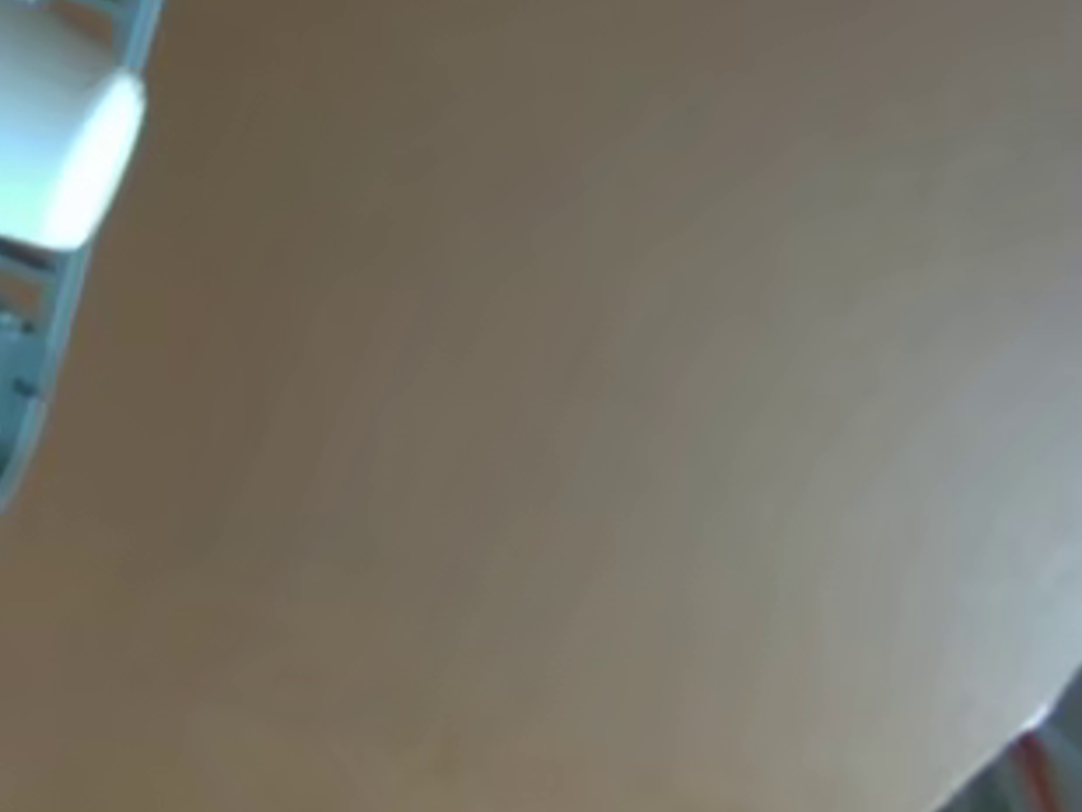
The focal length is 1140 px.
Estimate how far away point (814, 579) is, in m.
0.726
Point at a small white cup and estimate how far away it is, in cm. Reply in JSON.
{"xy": [36, 124], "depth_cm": 30.1}
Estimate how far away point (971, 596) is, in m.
0.716
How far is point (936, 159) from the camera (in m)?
0.555
